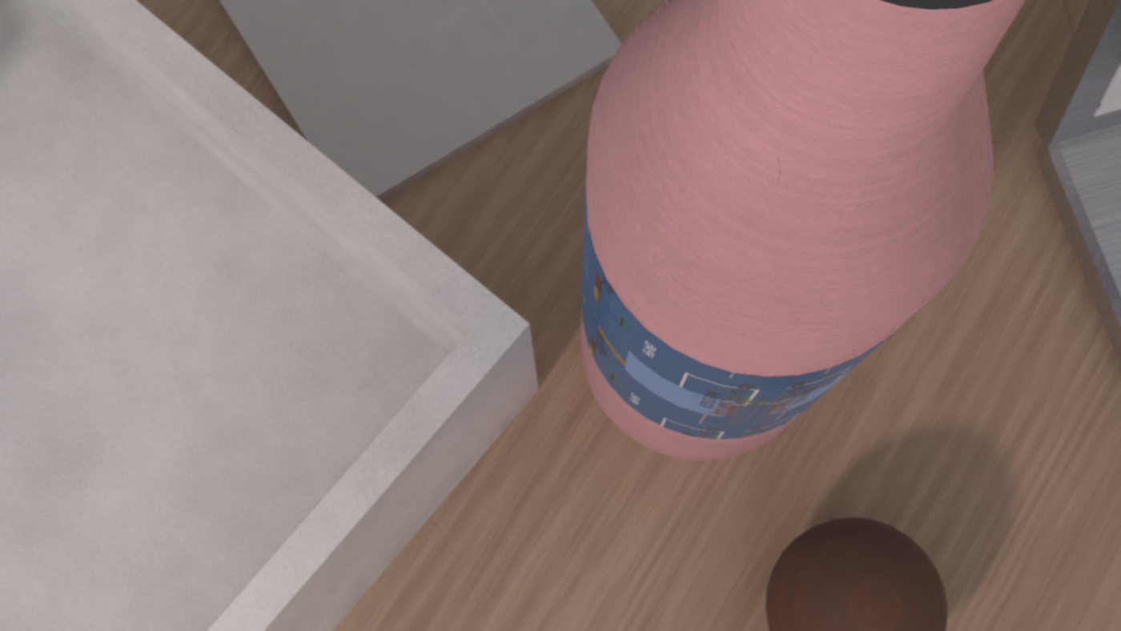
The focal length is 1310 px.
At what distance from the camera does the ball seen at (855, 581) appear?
~27.7 centimetres.
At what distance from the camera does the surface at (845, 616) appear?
~27.5 centimetres.
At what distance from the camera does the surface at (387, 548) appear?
~29.7 centimetres.
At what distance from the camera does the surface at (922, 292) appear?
~18.5 centimetres.
